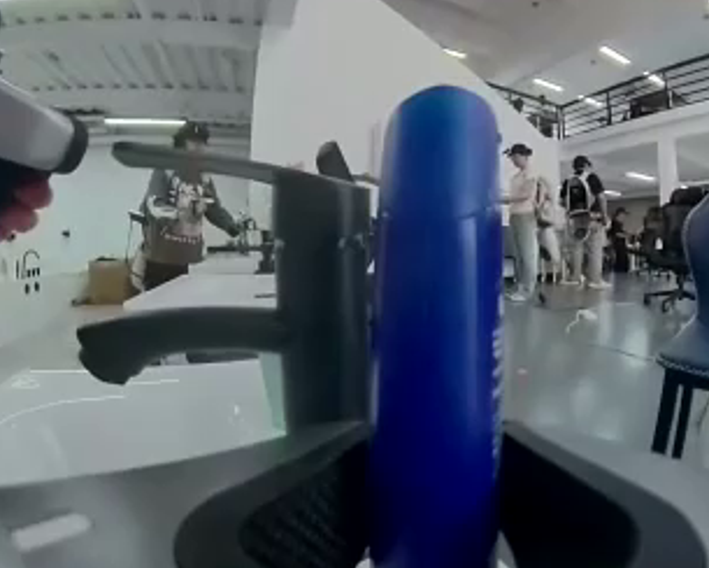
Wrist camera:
Okay, the spot at pixel <173, 10> versus the spot at pixel <377, 33>: which one's closer to the camera? Tell me briefly. -> The spot at pixel <173, 10> sits closer.
Which of these two is further from the camera: the spot at pixel <591, 105>, the spot at pixel <577, 422>? Tell me briefly. -> The spot at pixel <591, 105> is further.
What's the distance to the spot at pixel <173, 50> from the camera position (meters)? Tell me briefly. -> Approximately 3.26 m.
Depth of the spot at pixel <573, 289> from the viewer (meters)? Tell me briefly. -> Somewhere near 3.58 m.
Estimate how far from the lens the spot at pixel <549, 50> is. [meters] Tell me briefly. -> The spot at pixel <549, 50> sits about 5.69 m away.
how far the spot at pixel <577, 422> from the spot at pixel <173, 50>
[meters] Tell me briefly. -> Estimated: 4.59 m.
